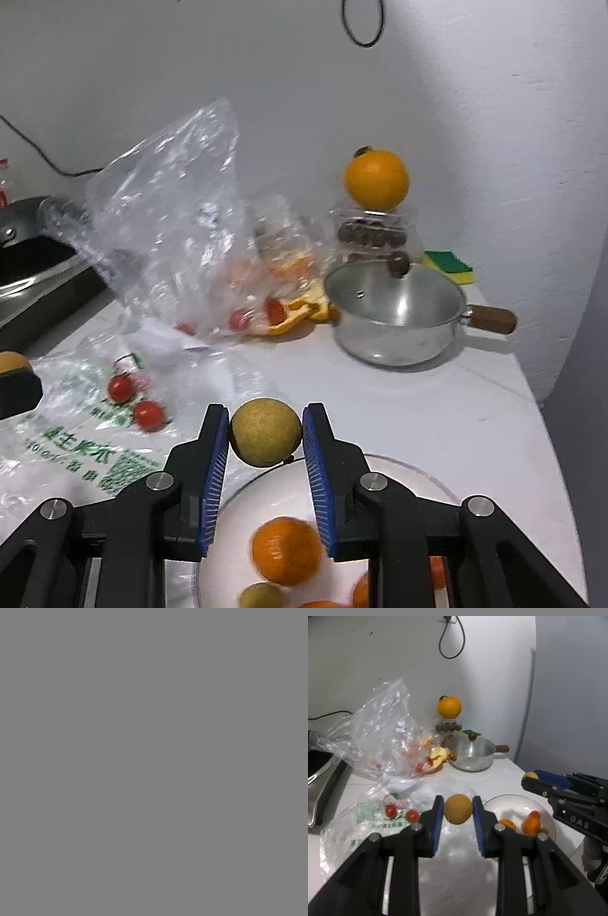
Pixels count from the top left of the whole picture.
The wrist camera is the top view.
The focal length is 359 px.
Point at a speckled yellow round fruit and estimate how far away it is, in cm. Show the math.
Location: (266, 432)
Endpoints: (232, 448), (298, 415)
Span in pixels = √((298 - 232)² + (448 - 415)²) = 74 px
True span ≈ 2.4 cm
Distance from the camera = focal length · true span / span in pixels = 359 · 2.4 / 74 = 11.6 cm
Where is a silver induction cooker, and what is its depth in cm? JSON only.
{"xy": [9, 271], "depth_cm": 44.1}
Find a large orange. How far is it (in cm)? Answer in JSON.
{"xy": [376, 180], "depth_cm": 45.0}
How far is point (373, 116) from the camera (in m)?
0.510
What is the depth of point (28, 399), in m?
0.118
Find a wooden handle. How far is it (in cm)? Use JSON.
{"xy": [491, 319], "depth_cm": 33.8}
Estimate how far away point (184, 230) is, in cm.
40.6
